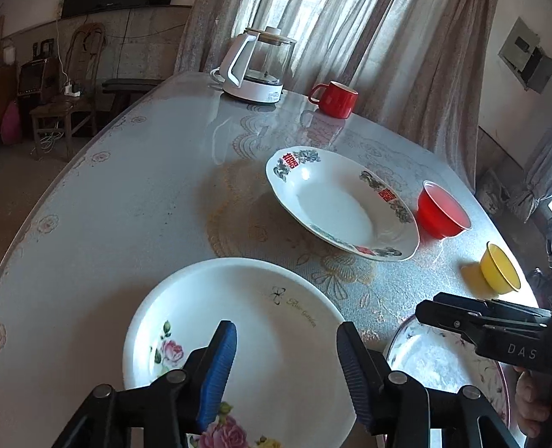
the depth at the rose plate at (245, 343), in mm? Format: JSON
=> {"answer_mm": 168}
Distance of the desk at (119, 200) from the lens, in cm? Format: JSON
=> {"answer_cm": 23.2}
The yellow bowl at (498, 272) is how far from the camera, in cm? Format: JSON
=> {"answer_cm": 31.2}
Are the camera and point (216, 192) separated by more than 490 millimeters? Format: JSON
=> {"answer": false}
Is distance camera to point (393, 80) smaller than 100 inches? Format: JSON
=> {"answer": true}
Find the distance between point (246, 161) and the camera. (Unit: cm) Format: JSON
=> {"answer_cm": 34.6}
